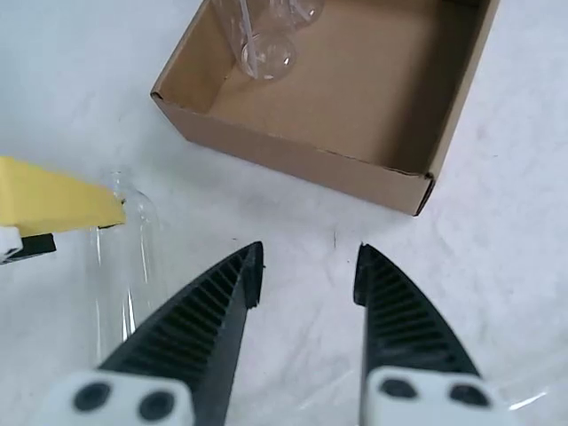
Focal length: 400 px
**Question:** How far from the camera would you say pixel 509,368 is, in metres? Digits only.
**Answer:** 0.195

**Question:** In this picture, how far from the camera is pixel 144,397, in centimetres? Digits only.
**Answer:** 7.2

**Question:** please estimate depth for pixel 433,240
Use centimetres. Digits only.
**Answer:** 22.4

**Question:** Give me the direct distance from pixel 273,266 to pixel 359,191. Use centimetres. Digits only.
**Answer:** 6.5

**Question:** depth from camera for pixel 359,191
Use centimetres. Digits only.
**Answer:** 22.6

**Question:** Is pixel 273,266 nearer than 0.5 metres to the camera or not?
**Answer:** yep

